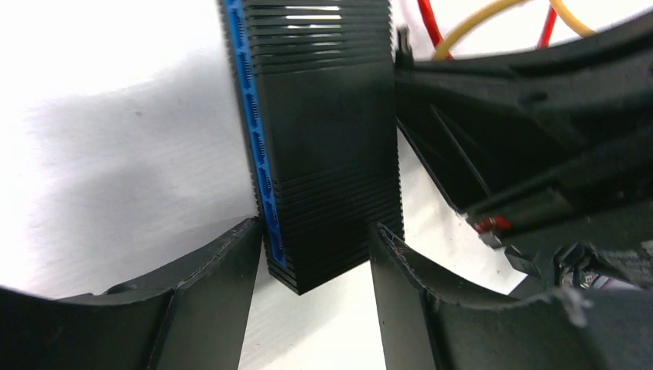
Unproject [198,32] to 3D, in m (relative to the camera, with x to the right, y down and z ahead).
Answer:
(-0.048, -0.057, 0.125)

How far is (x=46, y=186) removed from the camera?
106mm

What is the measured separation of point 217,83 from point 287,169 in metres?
0.044

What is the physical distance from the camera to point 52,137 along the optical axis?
105mm

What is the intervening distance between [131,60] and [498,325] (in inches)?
5.08

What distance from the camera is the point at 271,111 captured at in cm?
12.1

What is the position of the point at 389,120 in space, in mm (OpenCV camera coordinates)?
(28, -29, 152)

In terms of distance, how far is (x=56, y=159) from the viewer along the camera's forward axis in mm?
107

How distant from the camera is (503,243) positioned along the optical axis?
0.472 feet

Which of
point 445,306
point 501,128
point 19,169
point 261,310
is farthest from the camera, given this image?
point 261,310

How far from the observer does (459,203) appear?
15.8 centimetres

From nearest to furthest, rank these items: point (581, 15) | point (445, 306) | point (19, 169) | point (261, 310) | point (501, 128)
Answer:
point (445, 306) < point (19, 169) < point (501, 128) < point (261, 310) < point (581, 15)

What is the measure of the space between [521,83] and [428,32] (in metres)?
0.076

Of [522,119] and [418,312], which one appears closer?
[418,312]

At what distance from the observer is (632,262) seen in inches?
4.73

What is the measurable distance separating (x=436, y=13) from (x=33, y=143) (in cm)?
20.2

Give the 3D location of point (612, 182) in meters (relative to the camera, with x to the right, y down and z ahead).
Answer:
(0.094, -0.001, 0.110)

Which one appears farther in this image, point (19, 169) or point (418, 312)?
point (19, 169)

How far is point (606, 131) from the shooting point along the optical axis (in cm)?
10.1

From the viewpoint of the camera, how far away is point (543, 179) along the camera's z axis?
119mm

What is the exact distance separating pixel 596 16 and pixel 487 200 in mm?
313

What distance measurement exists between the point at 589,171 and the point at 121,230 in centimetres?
16.1

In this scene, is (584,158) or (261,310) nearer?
(584,158)
